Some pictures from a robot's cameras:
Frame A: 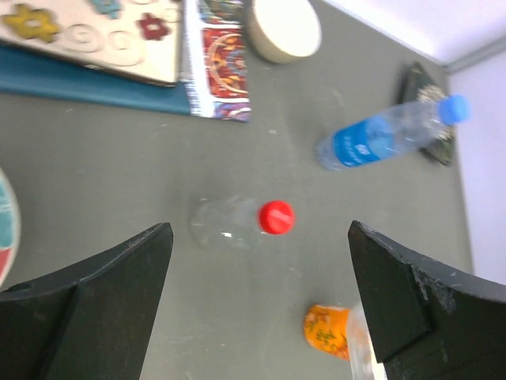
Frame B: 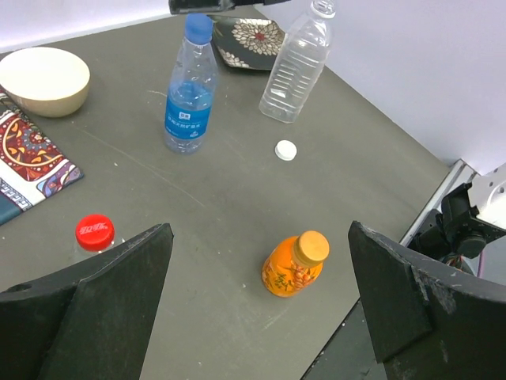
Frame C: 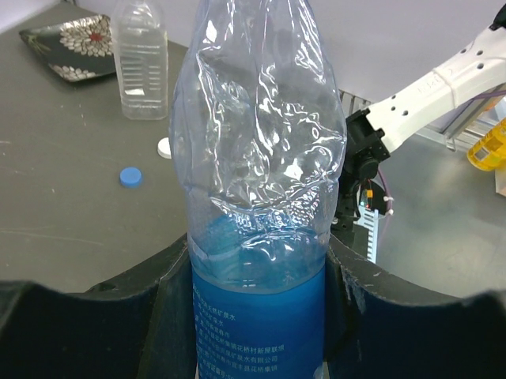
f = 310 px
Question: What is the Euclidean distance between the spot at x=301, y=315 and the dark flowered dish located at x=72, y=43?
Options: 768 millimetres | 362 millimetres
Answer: 768 millimetres

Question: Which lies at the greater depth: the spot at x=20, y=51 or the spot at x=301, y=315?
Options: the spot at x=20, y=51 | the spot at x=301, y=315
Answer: the spot at x=20, y=51

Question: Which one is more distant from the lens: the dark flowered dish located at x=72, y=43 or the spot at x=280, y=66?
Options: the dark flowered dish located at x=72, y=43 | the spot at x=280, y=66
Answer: the dark flowered dish located at x=72, y=43

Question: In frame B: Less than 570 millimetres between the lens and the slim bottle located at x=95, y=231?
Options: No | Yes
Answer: Yes

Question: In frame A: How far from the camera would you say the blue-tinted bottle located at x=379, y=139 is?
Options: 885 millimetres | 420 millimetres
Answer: 420 millimetres

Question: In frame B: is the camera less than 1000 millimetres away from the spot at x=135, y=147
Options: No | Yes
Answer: Yes

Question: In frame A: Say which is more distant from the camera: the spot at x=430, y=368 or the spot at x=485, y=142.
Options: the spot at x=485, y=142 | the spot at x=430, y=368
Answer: the spot at x=485, y=142

